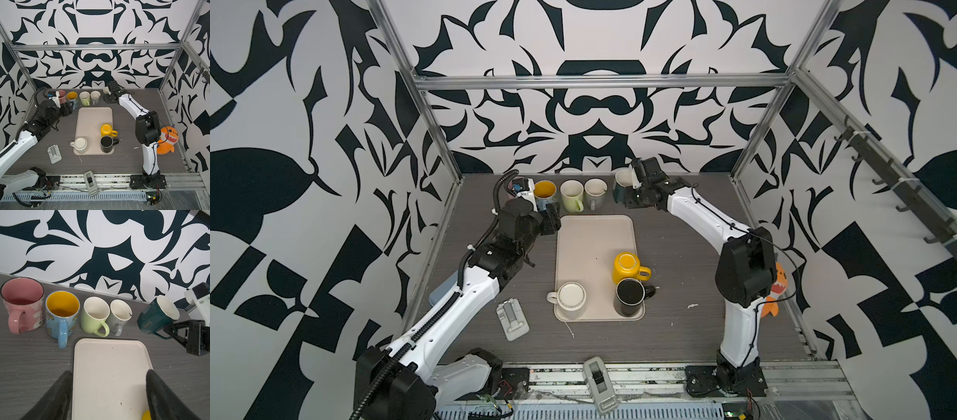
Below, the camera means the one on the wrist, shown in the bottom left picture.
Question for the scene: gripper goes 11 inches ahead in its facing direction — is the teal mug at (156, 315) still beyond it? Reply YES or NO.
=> NO
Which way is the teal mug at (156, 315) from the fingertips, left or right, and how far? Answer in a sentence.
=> I'd say 5.5 inches right.
